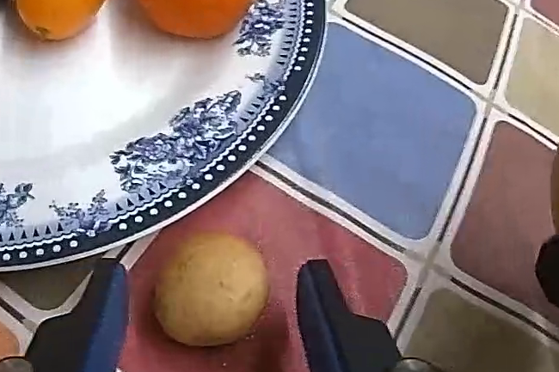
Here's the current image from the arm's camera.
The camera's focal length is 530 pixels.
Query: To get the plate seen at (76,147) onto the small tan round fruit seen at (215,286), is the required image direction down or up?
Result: Down
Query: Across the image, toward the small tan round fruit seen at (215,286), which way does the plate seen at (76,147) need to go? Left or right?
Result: Right
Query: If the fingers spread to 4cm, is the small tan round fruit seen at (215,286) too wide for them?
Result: No
